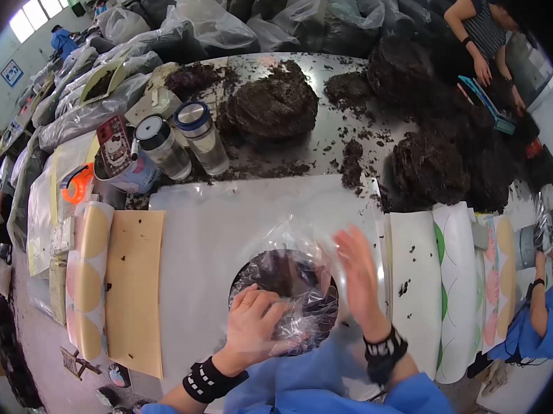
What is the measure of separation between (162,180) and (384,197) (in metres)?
0.566

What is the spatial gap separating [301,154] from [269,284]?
0.335m

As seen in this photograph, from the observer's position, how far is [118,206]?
45.5cm

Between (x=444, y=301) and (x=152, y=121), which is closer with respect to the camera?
(x=152, y=121)

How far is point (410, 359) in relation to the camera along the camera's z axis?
0.833 ft

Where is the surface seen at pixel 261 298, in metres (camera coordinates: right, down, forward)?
(-0.021, 0.133, 0.291)

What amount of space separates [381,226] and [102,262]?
0.669m

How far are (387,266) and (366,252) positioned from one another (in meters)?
0.155

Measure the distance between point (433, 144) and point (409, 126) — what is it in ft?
0.650

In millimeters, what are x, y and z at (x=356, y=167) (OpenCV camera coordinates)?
(195, -98, 491)

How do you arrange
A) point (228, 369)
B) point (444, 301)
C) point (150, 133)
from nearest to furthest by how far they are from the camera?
point (228, 369)
point (150, 133)
point (444, 301)

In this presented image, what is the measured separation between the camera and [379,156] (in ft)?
1.728

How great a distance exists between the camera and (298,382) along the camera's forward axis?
350 mm

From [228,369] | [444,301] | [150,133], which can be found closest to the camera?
[228,369]

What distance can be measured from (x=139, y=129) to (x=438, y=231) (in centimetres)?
73.1

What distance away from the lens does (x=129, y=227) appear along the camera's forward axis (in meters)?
0.426

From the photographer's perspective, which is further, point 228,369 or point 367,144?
point 367,144

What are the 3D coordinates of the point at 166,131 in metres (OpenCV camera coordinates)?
(-0.208, -0.150, 0.350)

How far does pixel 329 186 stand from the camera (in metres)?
0.485

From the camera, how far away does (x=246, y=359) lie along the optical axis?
252 mm

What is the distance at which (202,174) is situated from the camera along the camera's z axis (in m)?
0.495

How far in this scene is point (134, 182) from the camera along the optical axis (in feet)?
1.351

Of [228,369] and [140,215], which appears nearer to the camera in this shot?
[228,369]
